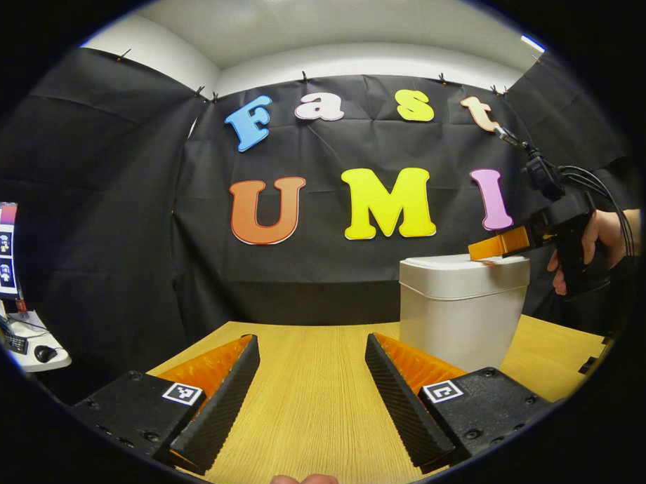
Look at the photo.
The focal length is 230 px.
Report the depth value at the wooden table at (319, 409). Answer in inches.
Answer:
approximately 11.1 inches
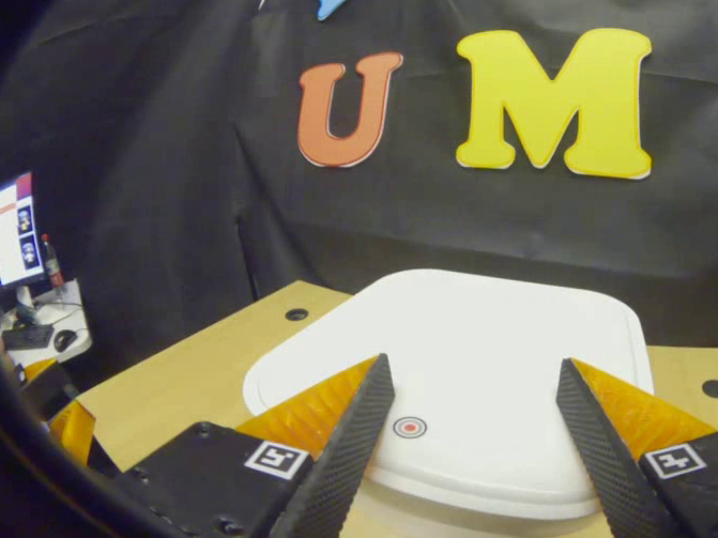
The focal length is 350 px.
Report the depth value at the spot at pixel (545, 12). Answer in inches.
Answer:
approximately 14.2 inches
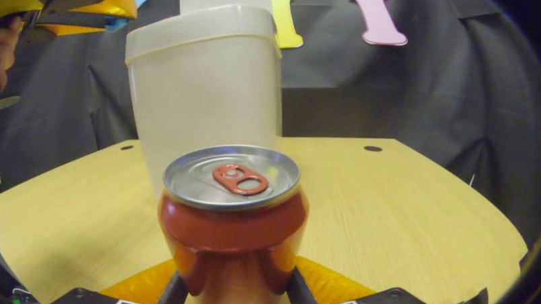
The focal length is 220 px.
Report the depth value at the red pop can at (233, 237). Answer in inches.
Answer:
approximately 2.7 inches
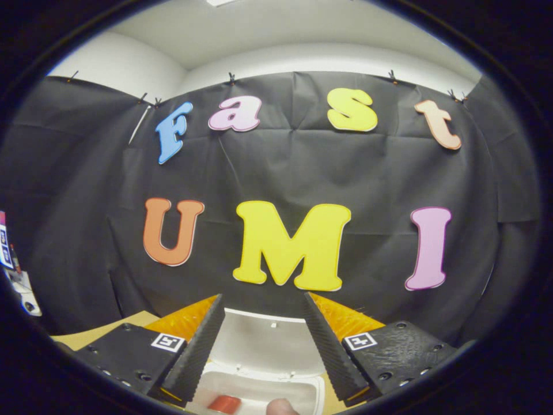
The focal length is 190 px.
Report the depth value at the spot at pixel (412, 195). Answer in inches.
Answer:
approximately 18.4 inches
